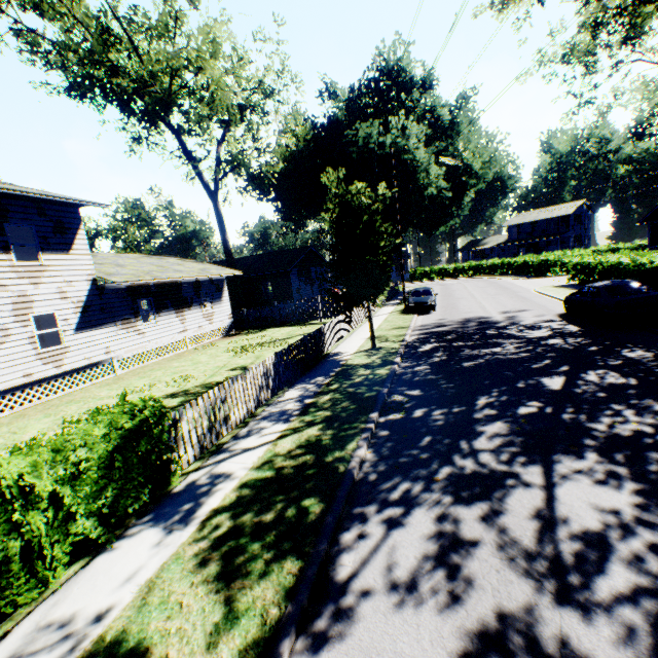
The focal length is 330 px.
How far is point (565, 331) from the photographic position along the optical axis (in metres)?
13.6

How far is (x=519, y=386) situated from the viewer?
882 centimetres

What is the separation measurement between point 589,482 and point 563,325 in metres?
11.9

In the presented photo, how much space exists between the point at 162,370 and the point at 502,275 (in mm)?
46718

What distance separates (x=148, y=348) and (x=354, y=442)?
1559cm

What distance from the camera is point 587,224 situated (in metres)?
59.9

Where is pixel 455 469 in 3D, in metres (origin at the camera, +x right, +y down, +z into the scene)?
(2.22, 2.45, 5.74)

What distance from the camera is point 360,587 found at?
3854mm

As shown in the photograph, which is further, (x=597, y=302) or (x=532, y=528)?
(x=597, y=302)

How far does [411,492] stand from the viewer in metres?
5.31

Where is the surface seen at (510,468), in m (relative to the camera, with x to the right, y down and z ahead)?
(3.07, 2.36, 5.57)

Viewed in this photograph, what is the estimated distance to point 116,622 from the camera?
3.70m

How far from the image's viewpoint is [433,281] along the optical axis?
55.3m

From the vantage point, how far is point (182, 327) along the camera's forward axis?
2066 cm

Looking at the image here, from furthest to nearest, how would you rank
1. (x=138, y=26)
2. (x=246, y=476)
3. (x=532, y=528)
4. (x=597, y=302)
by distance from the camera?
(x=138, y=26) > (x=597, y=302) > (x=246, y=476) > (x=532, y=528)

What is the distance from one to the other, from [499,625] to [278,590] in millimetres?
2349

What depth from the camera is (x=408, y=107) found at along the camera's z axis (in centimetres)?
3734

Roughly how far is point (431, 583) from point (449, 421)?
4089 millimetres

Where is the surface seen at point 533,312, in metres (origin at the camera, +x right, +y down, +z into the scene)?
(11.46, -0.95, 18.47)

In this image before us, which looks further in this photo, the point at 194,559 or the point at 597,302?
the point at 597,302

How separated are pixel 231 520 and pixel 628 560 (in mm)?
5079

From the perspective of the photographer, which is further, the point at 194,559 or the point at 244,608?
the point at 194,559

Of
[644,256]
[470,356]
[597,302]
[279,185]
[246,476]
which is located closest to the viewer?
[246,476]
